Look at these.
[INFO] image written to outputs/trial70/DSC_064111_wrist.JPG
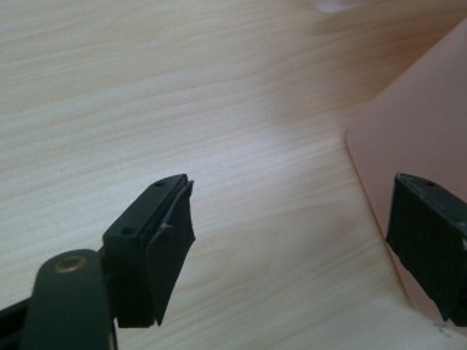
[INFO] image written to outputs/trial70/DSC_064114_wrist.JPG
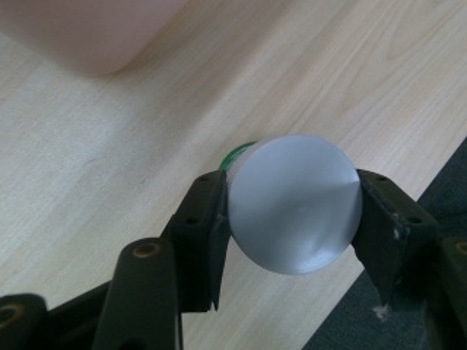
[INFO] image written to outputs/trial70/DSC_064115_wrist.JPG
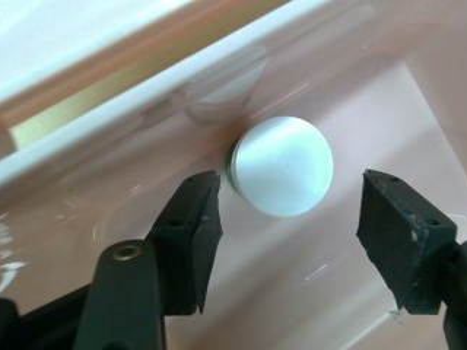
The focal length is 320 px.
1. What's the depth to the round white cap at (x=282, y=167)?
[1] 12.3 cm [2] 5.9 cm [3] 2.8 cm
[1]
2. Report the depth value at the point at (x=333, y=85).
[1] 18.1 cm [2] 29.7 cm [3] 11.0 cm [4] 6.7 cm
[1]
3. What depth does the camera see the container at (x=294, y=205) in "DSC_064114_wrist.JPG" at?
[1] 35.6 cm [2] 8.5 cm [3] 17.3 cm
[2]
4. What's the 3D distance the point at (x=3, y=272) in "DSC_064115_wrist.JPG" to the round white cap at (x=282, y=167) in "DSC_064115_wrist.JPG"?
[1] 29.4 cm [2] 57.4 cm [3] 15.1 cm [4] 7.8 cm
[3]
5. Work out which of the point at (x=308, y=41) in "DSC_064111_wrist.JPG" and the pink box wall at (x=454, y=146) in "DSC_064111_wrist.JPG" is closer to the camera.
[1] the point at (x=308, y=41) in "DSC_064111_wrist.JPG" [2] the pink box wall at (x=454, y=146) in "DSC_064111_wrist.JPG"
[2]
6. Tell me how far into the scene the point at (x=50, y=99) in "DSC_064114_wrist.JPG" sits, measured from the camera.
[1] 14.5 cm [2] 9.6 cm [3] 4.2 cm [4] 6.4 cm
[1]
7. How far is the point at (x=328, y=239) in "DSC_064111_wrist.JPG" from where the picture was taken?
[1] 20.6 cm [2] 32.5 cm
[1]
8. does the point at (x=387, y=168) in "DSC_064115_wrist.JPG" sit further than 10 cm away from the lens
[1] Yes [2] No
[1]
